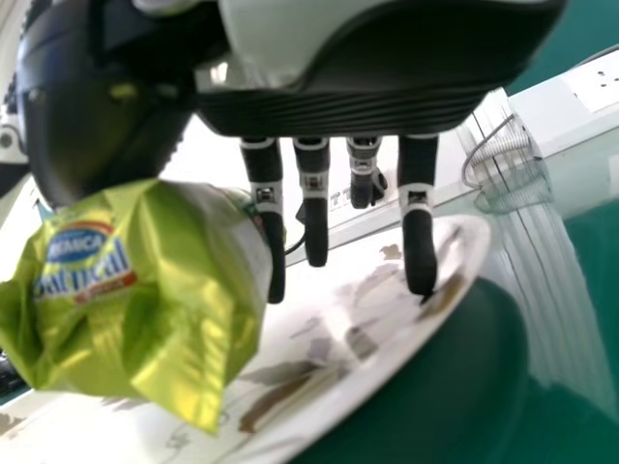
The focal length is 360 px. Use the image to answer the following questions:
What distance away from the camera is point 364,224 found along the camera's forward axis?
1.637 feet

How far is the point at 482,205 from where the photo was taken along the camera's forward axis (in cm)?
37.3

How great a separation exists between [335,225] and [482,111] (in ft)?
0.919

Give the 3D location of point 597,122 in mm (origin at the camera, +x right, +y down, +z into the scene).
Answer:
(323, -133, 361)

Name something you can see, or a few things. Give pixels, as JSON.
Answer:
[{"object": "plate", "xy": [330, 386]}, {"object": "crinkled packet", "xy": [145, 290]}]

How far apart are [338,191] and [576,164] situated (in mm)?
333

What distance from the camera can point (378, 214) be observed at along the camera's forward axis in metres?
0.489

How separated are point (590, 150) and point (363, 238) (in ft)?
1.008

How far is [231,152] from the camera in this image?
66.7cm

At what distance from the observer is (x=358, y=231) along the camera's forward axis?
50.2cm

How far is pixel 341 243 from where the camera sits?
51.5 centimetres

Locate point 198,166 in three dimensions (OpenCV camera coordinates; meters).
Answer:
(-0.266, -0.133, 0.707)

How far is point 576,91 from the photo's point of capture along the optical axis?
1.307 feet

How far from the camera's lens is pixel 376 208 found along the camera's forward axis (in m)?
0.495
